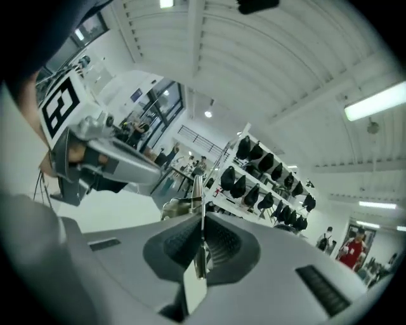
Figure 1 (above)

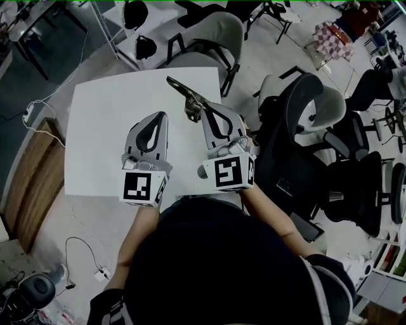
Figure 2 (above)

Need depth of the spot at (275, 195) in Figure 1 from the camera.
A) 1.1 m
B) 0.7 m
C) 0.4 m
A) 1.1 m
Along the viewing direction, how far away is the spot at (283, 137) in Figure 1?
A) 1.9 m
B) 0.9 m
A) 1.9 m
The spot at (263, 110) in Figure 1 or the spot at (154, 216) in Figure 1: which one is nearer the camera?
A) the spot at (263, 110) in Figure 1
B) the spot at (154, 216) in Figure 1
B) the spot at (154, 216) in Figure 1
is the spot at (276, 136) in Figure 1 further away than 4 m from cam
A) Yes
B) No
B) No
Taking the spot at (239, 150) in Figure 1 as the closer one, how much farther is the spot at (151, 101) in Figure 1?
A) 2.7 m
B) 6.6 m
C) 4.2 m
A) 2.7 m
